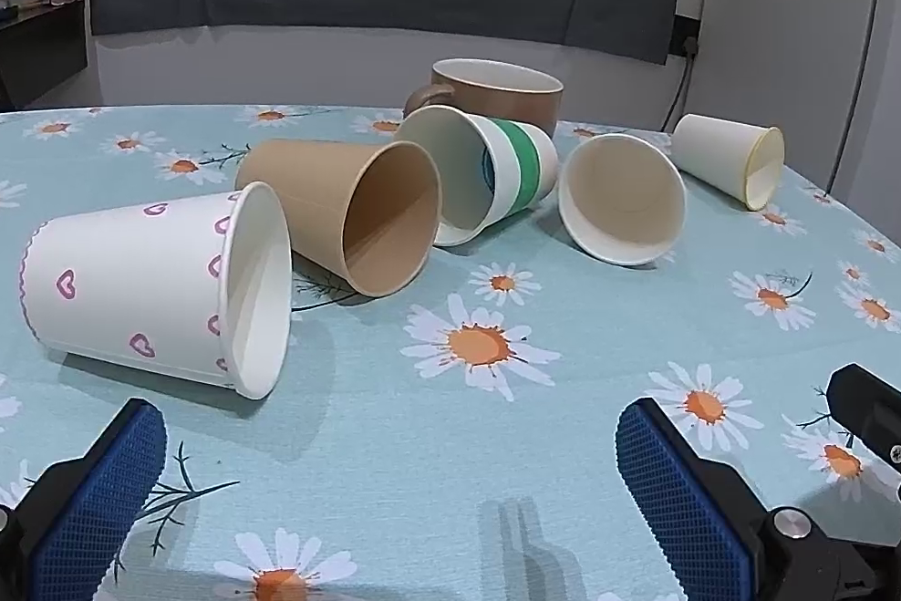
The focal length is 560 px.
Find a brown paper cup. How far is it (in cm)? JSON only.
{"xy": [361, 226], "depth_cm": 29.3}
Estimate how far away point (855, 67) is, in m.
0.61
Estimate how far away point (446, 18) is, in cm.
97.3
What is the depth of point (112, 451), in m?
0.09
